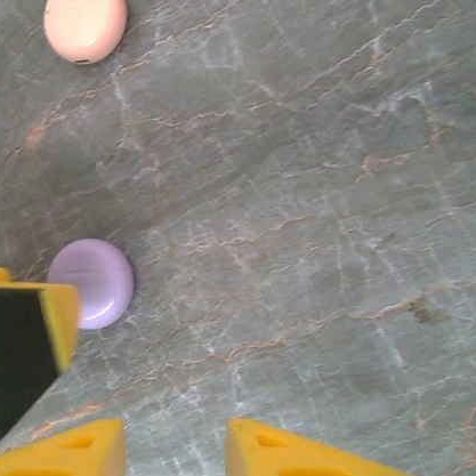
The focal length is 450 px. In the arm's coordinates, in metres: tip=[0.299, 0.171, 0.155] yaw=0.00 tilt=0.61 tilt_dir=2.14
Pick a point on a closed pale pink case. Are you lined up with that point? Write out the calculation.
Closed pale pink case: pixel (85, 25)
Going straight down, the gripper lands at: (274, 353)
Error right in the image ≈ -0.097 m
Error up in the image ≈ 0.178 m
Image right, in the arm's axes = (cos(yaw), sin(yaw)) = (cos(0.00), sin(0.00)) = (1.000, 0.000)
Image up, in the arm's axes = (-sin(yaw), cos(yaw)) = (0.000, 1.000)
Move = error right · image right + error up · image up = -0.097 · (1.000, 0.000) + 0.178 · (0.000, 1.000) = (-0.097, 0.178) m
New position = tip + move = (0.299, 0.171) + (-0.097, 0.178) = (0.202, 0.349) m
Distance to move = √((-0.097)² + 0.178²) = 0.203 m
Lined up (within 0.02 m)? 0.203 ≥ 0.02, so no
